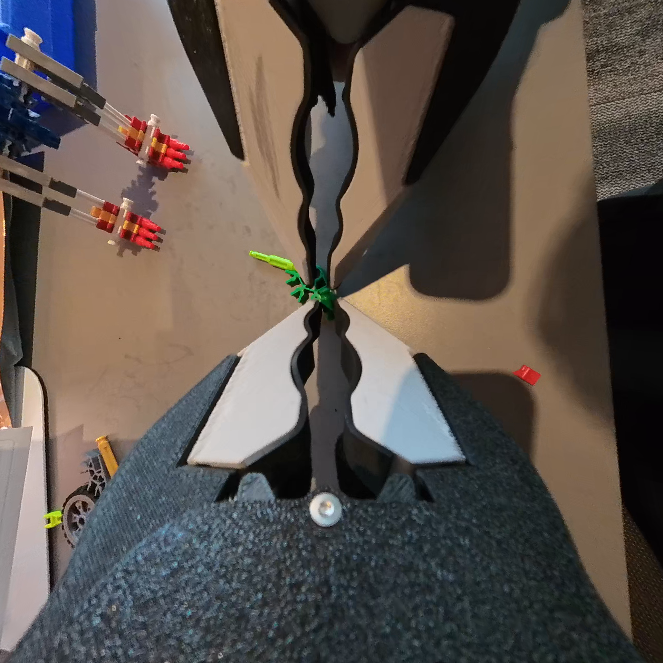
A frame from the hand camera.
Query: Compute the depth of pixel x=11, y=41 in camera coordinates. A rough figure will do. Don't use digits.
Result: Thirteen centimetres.
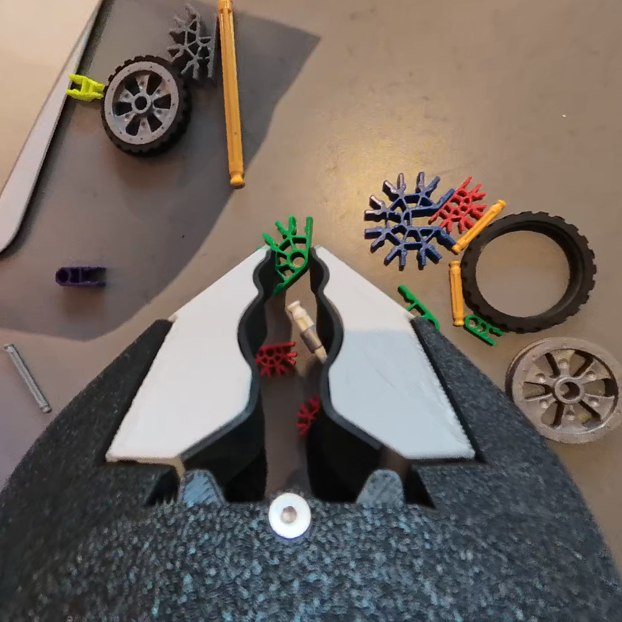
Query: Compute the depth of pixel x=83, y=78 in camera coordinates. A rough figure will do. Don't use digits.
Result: Sixteen centimetres.
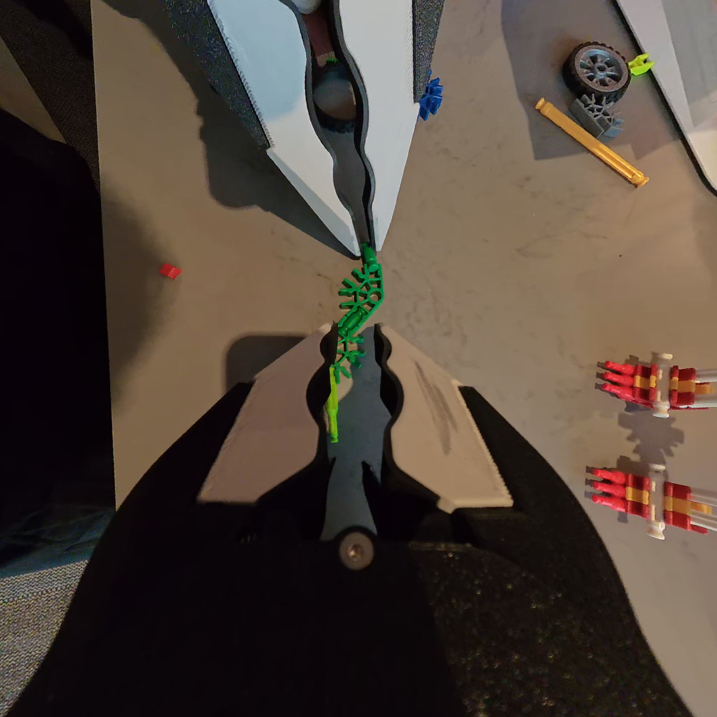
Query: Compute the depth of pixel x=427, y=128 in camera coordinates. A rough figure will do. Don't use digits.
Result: Nineteen centimetres.
